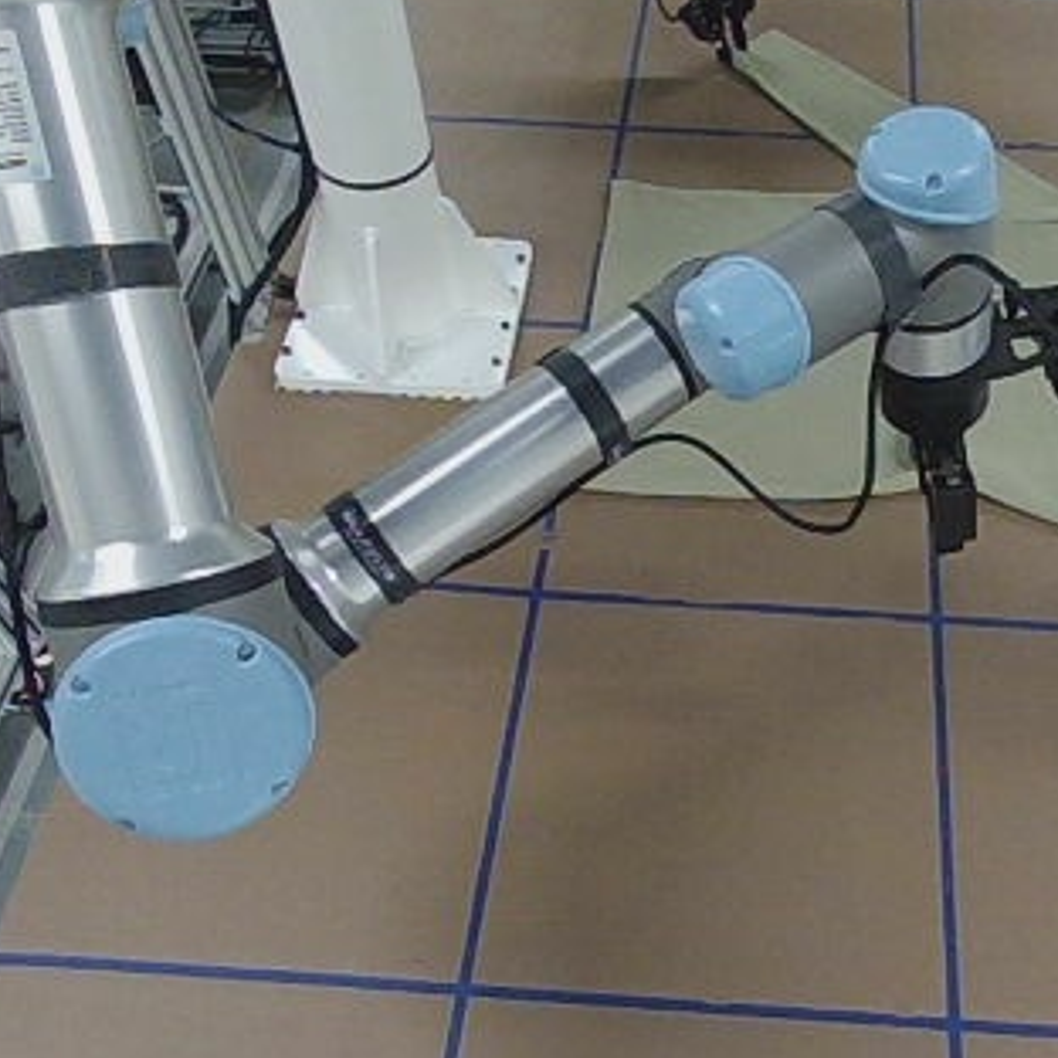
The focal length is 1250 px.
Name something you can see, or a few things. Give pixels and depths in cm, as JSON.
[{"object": "white base plate", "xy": [398, 296], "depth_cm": 138.1}]
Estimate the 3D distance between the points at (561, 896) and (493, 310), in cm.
73.2
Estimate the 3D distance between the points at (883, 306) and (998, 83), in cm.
127.7
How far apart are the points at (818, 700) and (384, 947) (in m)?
0.446
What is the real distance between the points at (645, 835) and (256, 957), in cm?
33.8
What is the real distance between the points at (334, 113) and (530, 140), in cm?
53.1
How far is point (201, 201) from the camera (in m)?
1.327
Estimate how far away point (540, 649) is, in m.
1.215
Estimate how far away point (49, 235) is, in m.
0.559
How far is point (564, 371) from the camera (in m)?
0.785
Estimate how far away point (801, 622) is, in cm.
123.0
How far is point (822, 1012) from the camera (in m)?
1.009
